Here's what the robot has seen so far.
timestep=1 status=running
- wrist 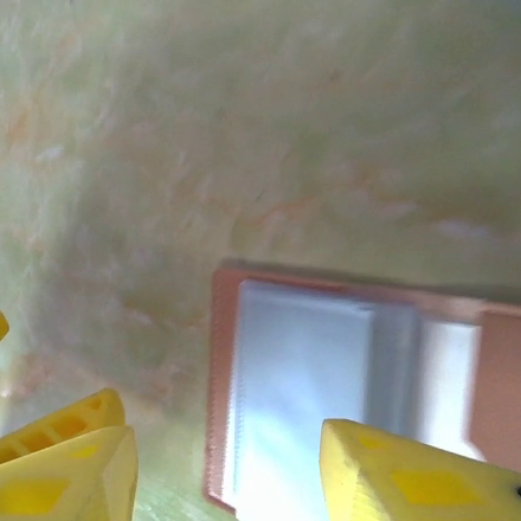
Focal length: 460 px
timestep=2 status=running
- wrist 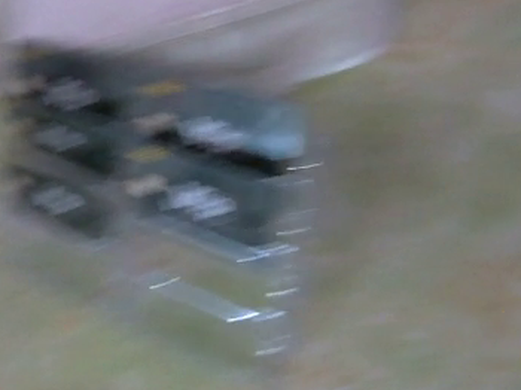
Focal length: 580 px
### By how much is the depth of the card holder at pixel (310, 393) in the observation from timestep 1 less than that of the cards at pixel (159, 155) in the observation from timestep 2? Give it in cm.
12.7 cm

